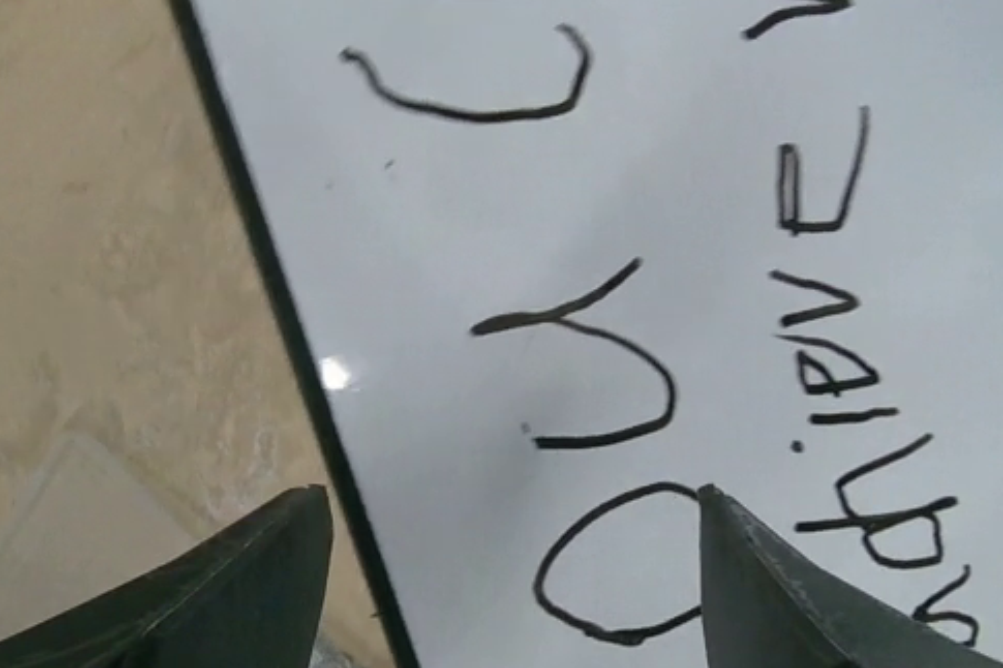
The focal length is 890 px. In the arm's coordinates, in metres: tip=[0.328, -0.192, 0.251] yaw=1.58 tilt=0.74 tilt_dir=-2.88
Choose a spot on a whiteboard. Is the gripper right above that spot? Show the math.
Whiteboard: at (691, 129)
Spot straight below the gripper: (593, 413)
Offset right in the image ≈ 0.022 m
Offset up in the image ≈ 0.075 m
Image right, in the arm's axes = (cos(yaw), sin(yaw)) = (cos(1.58), sin(1.58)) = (-0.009, 1.000)
Image up, in the arm's axes = (-sin(yaw), cos(yaw)) = (-1.000, -0.009)
Move = offset right × image right + offset up × image up = 0.022 × (-0.009, 1.000) + 0.075 × (-1.000, -0.009) = (-0.075, 0.021) m
New position = tip + move = (0.328, -0.192) + (-0.075, 0.021) = (0.253, -0.171) m
Distance to move = √((-0.075)² + 0.021²) = 0.078 m
Lined up (within 0.02 m)? 0.078 ≥ 0.02, so no
